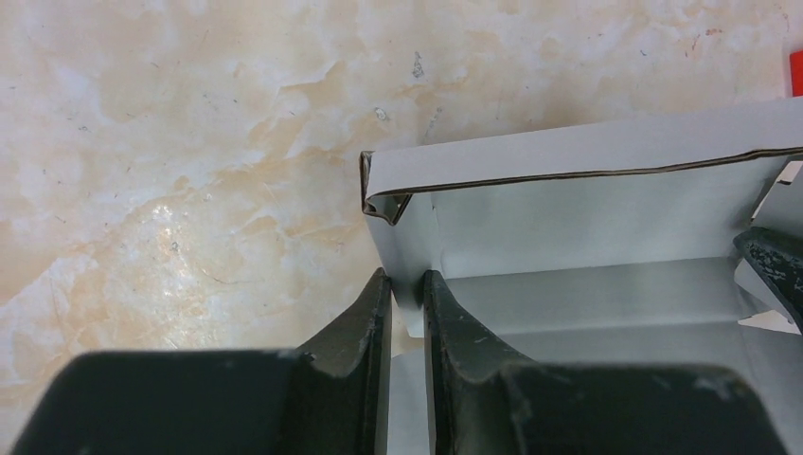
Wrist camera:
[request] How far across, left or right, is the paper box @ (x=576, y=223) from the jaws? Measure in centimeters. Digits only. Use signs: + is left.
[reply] -6.4
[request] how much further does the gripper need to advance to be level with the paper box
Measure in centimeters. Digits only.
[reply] 2.0
